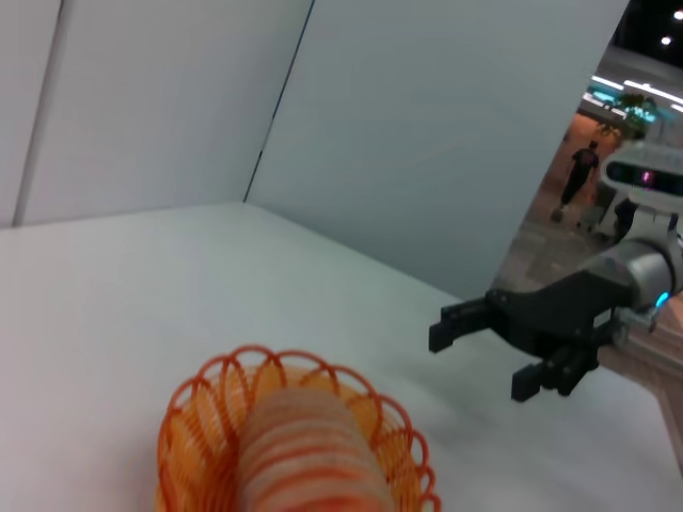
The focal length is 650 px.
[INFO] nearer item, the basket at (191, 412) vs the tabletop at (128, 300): the basket
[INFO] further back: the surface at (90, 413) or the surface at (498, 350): the surface at (498, 350)
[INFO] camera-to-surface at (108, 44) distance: 22 in
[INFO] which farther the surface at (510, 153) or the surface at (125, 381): the surface at (510, 153)
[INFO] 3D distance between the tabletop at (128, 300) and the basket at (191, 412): 8 in
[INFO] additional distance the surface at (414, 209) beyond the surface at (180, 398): 18 in
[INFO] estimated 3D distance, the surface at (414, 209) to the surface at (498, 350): 9 in
